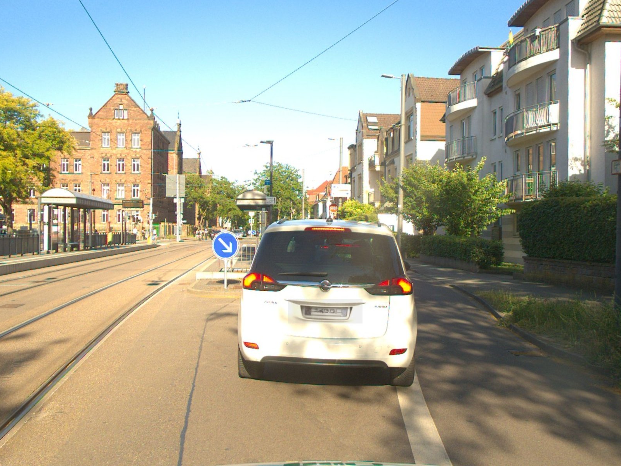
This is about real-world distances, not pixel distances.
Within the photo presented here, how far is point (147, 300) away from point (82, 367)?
6668mm

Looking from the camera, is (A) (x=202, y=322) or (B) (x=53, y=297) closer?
(A) (x=202, y=322)

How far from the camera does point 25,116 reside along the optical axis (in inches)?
2193

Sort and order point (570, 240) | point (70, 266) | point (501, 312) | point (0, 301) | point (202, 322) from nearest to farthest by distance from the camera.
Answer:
point (202, 322), point (501, 312), point (0, 301), point (570, 240), point (70, 266)

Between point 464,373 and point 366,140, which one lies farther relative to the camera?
point 366,140

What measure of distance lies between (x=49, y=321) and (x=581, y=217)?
1257 centimetres

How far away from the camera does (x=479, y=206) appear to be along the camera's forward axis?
93.8 feet

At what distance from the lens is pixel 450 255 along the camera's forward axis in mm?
26659

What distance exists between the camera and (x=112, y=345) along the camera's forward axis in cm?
836

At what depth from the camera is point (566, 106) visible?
999 inches

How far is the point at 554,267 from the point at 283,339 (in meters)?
13.8

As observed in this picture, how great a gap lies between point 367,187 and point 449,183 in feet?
124

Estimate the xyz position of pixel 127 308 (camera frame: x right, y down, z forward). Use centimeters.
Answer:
(-356, 141, 1217)

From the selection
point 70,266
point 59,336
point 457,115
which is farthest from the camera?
point 457,115

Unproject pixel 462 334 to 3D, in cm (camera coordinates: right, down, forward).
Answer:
(240, 153, 992)

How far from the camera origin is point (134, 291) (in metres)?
15.5

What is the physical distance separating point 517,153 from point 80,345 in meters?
26.1

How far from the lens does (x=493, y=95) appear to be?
34336 mm

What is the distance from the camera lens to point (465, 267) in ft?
81.6

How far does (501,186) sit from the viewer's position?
27.8m

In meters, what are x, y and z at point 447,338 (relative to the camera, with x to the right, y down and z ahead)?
(2.06, 1.51, 9.44)

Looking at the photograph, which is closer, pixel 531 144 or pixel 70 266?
pixel 70 266

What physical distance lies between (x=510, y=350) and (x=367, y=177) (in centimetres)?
5891
